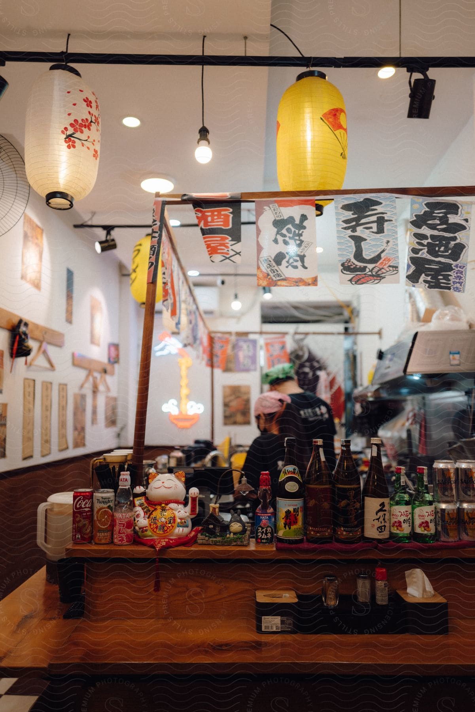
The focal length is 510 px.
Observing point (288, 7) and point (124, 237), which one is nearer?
point (288, 7)

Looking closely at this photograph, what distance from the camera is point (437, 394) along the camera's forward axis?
149 inches

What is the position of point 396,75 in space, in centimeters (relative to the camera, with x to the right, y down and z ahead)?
(98, -172, 310)

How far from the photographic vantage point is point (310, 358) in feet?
25.8

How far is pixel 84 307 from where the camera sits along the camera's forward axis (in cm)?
532

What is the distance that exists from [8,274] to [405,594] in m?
3.04

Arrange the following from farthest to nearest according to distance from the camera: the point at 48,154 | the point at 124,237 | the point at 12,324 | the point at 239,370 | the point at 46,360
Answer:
1. the point at 239,370
2. the point at 124,237
3. the point at 46,360
4. the point at 12,324
5. the point at 48,154

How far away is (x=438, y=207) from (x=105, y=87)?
207cm

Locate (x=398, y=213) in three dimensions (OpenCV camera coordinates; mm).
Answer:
(1725, -1527, 5441)

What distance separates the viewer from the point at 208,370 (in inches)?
297

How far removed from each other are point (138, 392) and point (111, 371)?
470 cm

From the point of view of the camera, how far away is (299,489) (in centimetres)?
168

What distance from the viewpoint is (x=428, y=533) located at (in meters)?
1.64

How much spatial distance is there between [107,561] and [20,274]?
260cm

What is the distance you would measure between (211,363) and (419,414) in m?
2.90

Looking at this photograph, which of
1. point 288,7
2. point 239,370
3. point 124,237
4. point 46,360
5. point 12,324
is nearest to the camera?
point 288,7

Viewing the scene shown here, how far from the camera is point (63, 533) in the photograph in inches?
77.0

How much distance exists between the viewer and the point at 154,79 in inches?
113

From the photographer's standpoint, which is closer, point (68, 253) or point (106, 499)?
point (106, 499)

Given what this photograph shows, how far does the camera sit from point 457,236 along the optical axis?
82.2 inches

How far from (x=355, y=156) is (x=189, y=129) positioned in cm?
148

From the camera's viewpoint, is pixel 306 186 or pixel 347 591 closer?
pixel 347 591

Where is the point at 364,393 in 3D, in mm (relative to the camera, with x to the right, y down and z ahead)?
(1192, 352, 4773)
